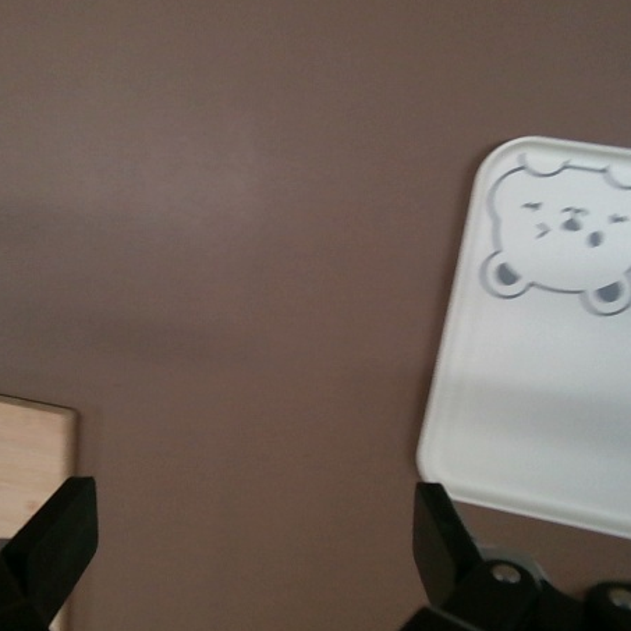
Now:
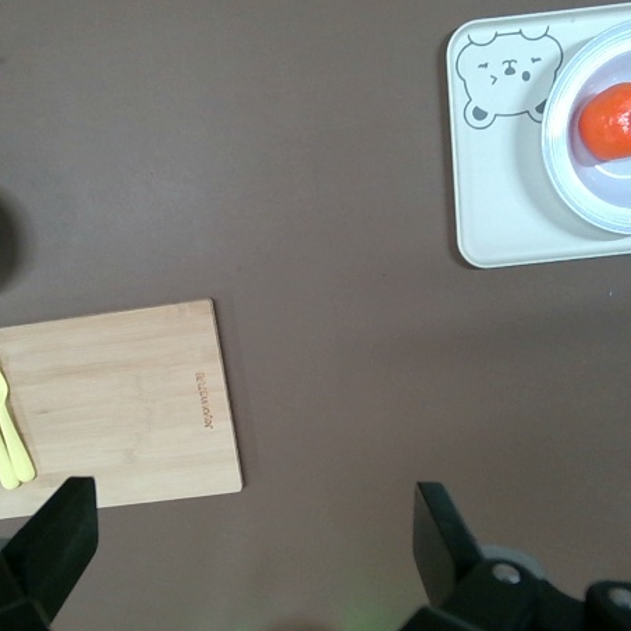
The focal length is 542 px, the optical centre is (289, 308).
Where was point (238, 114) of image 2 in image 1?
[163, 181]
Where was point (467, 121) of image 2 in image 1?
[483, 282]
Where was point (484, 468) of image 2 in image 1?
out of view
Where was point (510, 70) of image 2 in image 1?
[573, 223]
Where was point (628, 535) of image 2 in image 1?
out of view
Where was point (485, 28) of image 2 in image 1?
[551, 152]
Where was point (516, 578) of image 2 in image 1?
on the gripper
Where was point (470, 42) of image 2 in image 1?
[521, 166]
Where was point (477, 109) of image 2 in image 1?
[504, 267]
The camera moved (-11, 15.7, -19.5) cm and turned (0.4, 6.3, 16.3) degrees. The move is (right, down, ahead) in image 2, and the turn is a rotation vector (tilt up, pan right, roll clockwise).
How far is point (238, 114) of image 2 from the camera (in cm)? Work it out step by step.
In image 1: (163, 181)
Lens distortion: small
With the camera's turn undone = (163, 181) rotated by (-0.4, -6.3, -16.3) degrees = (68, 231)
Shift in x = 68 − 238 = -170 px
Pixels from centre = 68 − 289 = -221 px
Depth = (focal length × move right − pixels from centre × move ahead) / shift = (542 × (-11) − (-221) × (-19.5)) / (-170) = (-5962 − 4309.5) / (-170) = -10271.5 / (-170) = 60.4 cm
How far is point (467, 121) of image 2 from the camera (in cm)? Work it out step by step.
In image 1: (483, 282)
Lens distortion: small
With the camera's turn undone = (483, 282) rotated by (-0.4, -6.3, -16.3) degrees = (405, 243)
Shift in y = 243 − 121 = 122 px
Pixels from centre = 243 − 308 = -65 px
Depth = (focal length × move down − pixels from centre × move ahead) / shift = (542 × 15.7 − (-65) × (-19.5)) / 122 = (8509.4 − 1267.5) / 122 = 7241.9 / 122 = 59.4 cm
